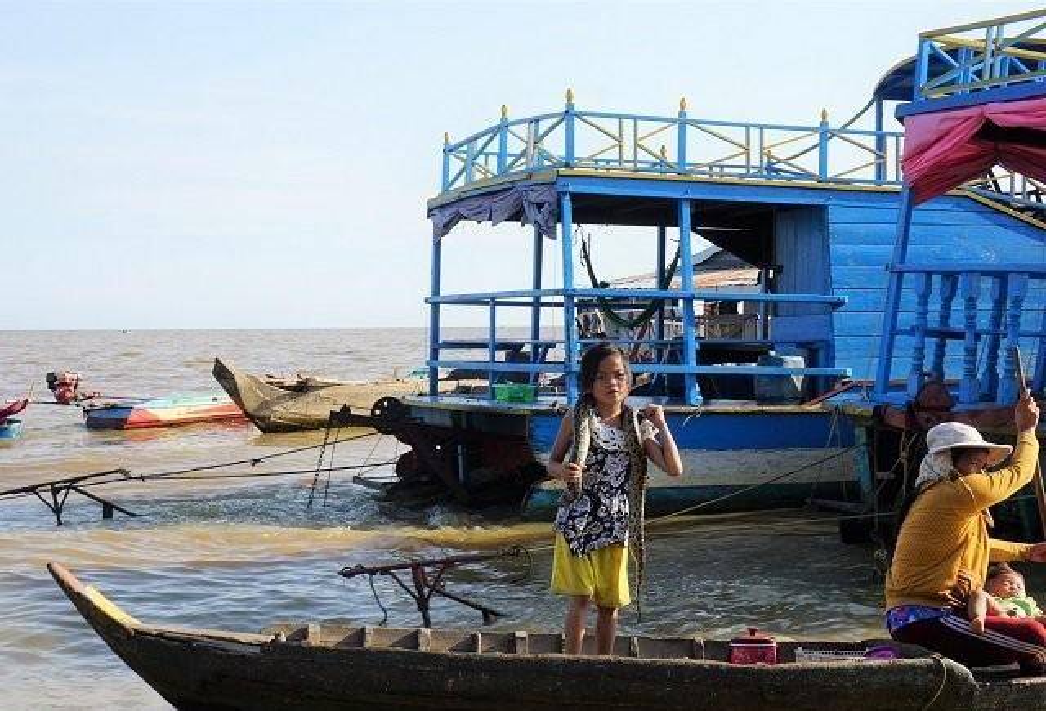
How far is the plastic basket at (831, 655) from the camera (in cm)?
559.8
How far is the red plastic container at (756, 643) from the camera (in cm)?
550.4
